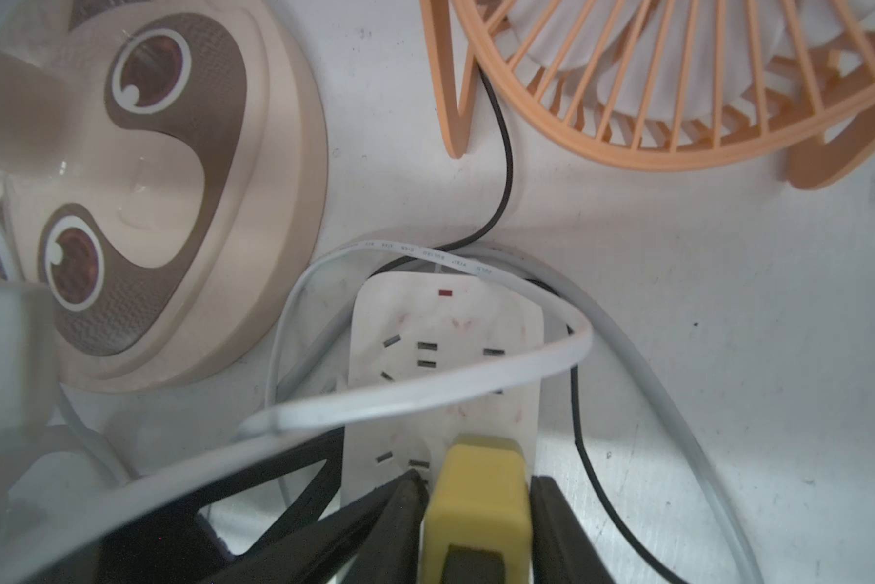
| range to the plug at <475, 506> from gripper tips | 0.020 m |
